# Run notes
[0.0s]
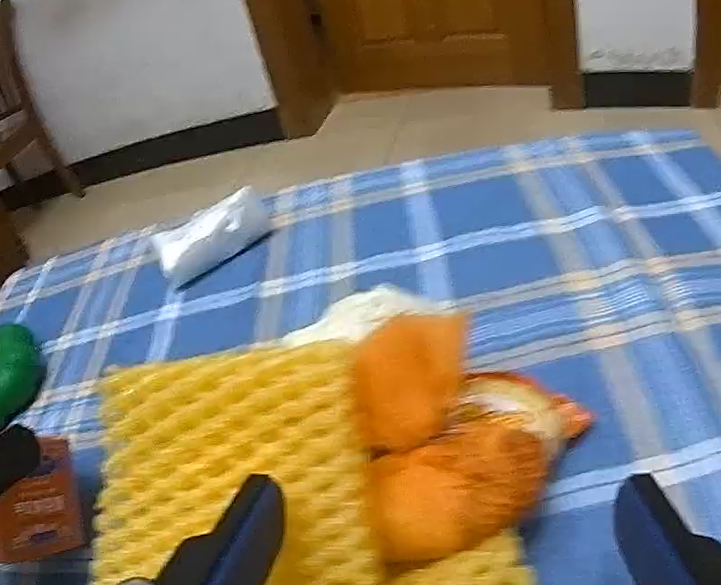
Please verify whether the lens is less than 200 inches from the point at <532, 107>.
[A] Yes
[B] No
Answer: [A]
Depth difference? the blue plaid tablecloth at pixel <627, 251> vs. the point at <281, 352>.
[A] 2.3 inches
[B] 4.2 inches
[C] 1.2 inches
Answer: [B]
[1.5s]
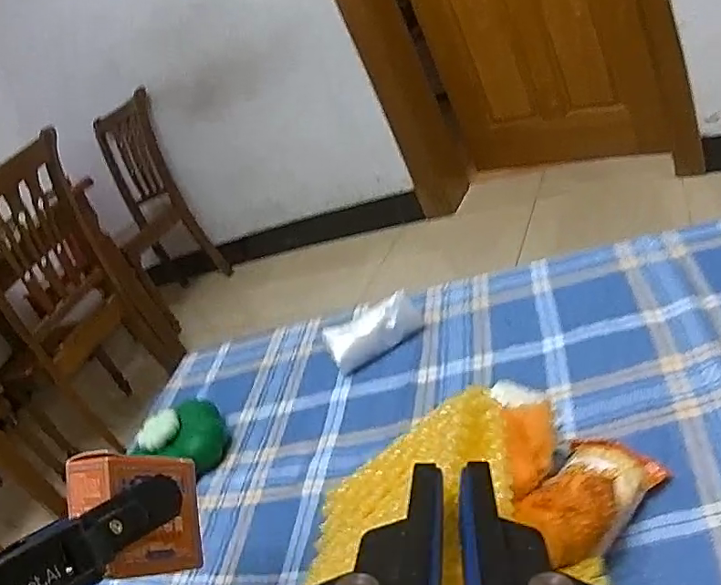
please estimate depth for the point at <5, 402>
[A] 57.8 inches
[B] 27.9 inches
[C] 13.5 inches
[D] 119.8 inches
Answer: [A]
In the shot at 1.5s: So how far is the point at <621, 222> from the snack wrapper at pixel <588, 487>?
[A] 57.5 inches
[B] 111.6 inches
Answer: [A]
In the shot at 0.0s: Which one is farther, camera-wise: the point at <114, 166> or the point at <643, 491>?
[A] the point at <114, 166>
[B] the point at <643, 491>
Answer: [A]
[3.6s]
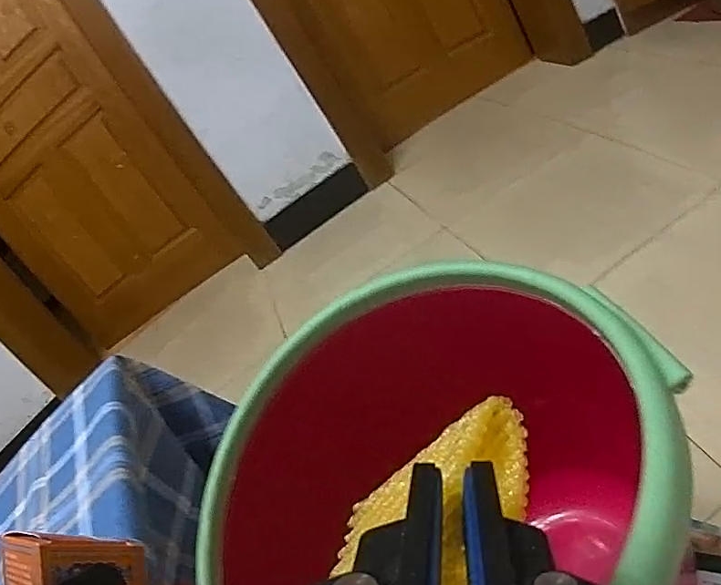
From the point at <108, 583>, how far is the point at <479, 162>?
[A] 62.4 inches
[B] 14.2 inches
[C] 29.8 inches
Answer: [A]
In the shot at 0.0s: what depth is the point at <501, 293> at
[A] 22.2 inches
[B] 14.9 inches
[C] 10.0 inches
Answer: [C]
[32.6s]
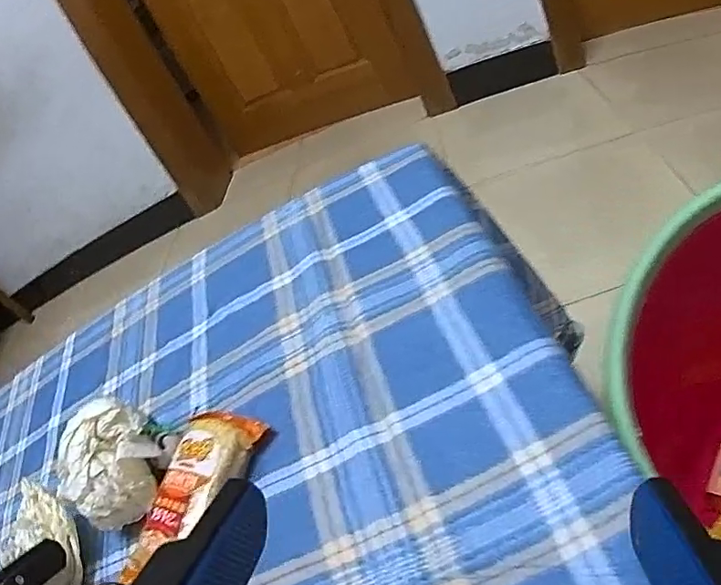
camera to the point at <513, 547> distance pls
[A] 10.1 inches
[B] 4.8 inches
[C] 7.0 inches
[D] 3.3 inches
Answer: [C]
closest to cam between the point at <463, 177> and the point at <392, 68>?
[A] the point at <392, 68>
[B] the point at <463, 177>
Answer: [B]
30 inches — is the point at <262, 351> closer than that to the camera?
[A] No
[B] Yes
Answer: [B]
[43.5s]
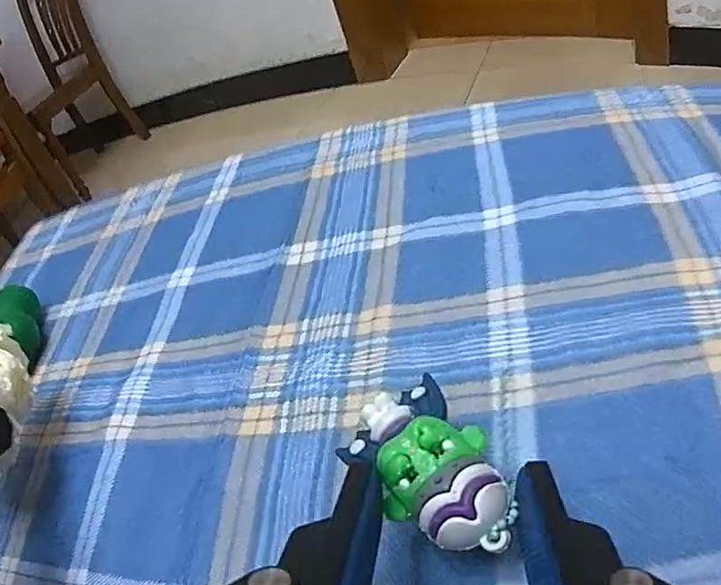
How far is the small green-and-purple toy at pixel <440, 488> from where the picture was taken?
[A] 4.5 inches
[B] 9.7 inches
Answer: [A]
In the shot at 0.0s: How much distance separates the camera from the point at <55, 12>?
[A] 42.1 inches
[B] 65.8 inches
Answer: [B]
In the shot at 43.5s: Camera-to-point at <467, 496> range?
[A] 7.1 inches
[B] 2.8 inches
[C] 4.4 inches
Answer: [C]
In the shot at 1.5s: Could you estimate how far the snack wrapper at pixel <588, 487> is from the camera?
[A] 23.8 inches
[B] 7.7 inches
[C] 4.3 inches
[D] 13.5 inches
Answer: [B]
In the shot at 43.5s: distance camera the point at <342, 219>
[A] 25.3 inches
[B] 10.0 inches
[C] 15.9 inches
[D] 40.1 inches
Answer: [B]
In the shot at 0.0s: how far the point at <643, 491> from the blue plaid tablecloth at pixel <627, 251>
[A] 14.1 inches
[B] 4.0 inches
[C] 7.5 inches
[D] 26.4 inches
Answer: [C]
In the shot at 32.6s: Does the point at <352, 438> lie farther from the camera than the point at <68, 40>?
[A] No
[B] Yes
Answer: [A]
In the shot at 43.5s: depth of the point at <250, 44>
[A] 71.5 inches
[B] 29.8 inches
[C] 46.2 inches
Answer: [A]
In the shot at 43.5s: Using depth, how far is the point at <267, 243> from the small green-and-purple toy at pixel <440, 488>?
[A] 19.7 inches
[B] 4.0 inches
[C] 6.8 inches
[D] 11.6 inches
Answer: [C]
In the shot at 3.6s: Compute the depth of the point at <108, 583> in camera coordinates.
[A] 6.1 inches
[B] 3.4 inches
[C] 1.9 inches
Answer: [A]
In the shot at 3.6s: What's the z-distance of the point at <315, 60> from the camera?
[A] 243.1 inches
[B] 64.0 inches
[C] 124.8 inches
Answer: [B]
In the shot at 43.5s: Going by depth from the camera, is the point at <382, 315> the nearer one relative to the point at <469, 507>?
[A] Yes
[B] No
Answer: [B]
